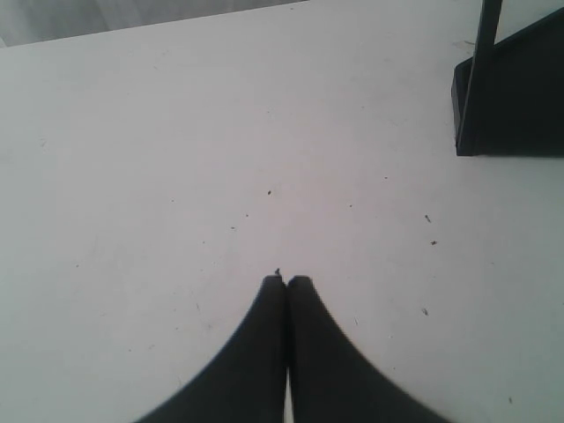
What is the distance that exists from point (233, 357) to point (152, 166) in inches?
14.05

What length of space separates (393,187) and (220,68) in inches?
12.21

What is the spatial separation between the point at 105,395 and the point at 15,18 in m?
0.718

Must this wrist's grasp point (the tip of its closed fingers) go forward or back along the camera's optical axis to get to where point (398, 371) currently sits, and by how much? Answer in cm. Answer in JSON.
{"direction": "forward", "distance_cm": 11.6}

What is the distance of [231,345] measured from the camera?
0.082 m

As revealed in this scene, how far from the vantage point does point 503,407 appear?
0.704 ft

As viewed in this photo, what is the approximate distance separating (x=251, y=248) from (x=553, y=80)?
1.042 ft

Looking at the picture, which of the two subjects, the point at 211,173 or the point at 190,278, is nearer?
the point at 190,278

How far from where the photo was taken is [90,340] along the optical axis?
0.278 metres

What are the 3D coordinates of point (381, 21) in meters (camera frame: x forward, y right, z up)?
(0.588, 0.135, 0.229)

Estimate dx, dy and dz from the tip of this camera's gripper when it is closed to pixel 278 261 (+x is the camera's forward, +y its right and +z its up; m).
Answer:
(0.184, -0.003, -0.017)

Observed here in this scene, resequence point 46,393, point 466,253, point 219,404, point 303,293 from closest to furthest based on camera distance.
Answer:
point 219,404 < point 303,293 < point 46,393 < point 466,253

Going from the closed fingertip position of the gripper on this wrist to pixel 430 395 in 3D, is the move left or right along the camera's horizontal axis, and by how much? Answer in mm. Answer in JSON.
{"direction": "right", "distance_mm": 75}

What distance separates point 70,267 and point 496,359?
11.43 inches

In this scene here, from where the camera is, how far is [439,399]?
8.72 inches

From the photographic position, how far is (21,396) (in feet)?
0.845

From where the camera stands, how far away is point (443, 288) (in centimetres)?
27.0

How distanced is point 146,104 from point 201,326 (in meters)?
0.321

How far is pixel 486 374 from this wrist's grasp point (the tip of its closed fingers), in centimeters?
16.3

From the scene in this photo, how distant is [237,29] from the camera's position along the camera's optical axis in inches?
25.43

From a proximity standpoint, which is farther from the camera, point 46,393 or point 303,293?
point 46,393

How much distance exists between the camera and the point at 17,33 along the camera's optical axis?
74.7 cm

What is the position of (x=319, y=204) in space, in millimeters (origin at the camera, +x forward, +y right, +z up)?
(342, 31, -10)

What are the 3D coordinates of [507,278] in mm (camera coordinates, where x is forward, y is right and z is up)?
(268, 139, -53)

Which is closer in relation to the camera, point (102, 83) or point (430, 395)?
point (430, 395)

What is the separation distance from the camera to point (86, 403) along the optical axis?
24.9 centimetres

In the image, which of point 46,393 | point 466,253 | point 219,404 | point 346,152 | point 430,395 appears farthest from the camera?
point 346,152
